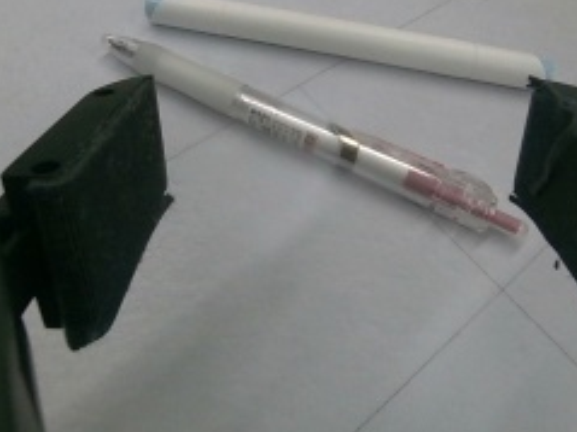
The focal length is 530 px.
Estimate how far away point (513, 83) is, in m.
0.186
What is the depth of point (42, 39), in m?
0.184
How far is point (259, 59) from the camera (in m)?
0.188
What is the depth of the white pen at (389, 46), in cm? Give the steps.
Real size ~ 14.5 cm
Edge pixels: (145, 3), (547, 74)
Size in the image = sqrt((547 - 145)**2 + (74 - 3)**2) = 408 px
Distance from the camera = focal length * real size / size in the image = 530 * 14.5 / 408 = 18.8 cm
